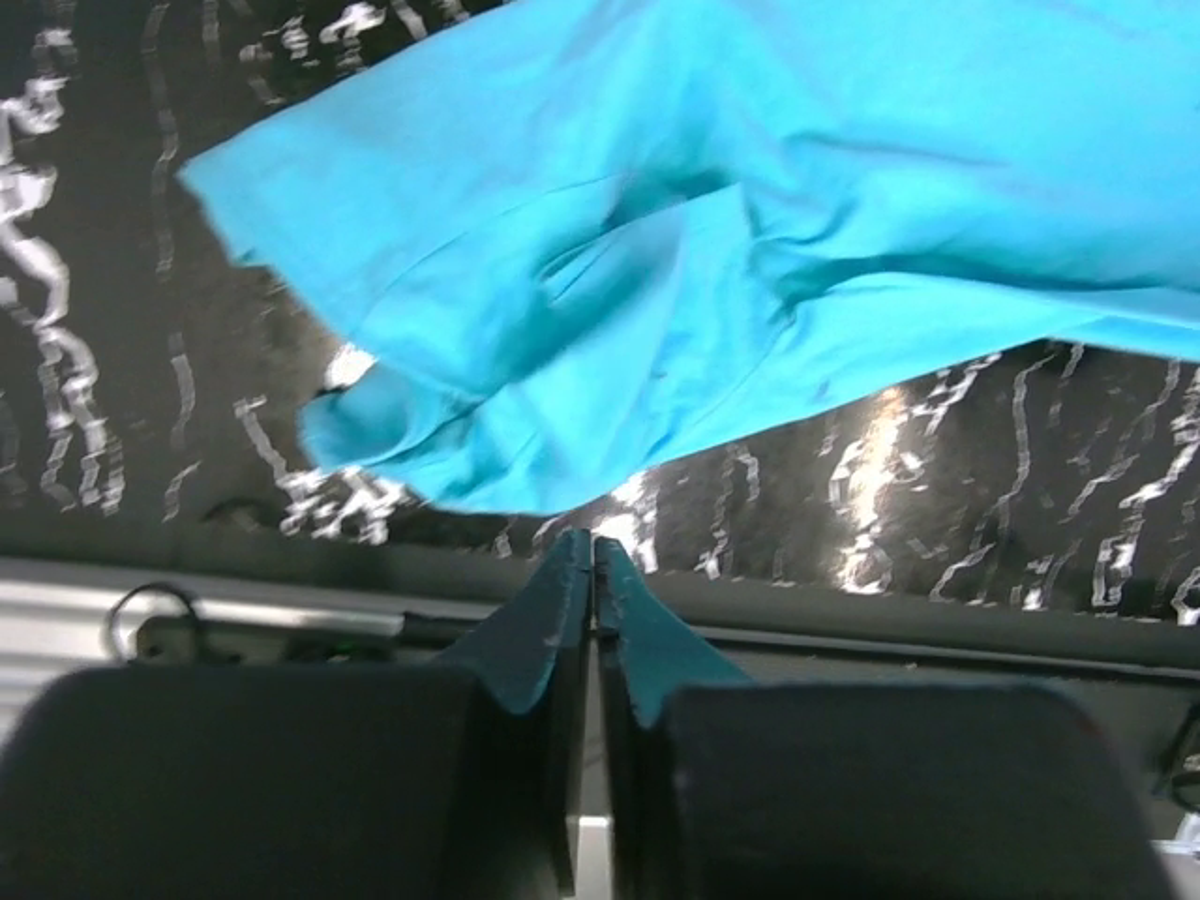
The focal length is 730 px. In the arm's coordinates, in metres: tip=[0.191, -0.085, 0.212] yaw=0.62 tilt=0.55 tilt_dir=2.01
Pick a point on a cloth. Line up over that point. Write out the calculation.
Cloth: pixel (623, 235)
Going straight down, the gripper lands at: (553, 384)
Error right in the image ≈ 0.028 m
Error up in the image ≈ 0.058 m
Image right, in the arm's axes = (cos(yaw), sin(yaw)) = (cos(0.62), sin(0.62)) = (0.814, 0.581)
Image up, in the arm's axes = (-sin(yaw), cos(yaw)) = (-0.581, 0.814)
Move = error right × image right + error up × image up = 0.028 × (0.814, 0.581) + 0.058 × (-0.581, 0.814) = (-0.011, 0.063) m
Goal = tip + move = (0.191, -0.085) + (-0.011, 0.063) = (0.180, -0.022) m
Distance to move = √((-0.011)² + 0.063²) = 0.064 m
Already lined up (within 0.02 m)? 0.064 ≥ 0.02, so no
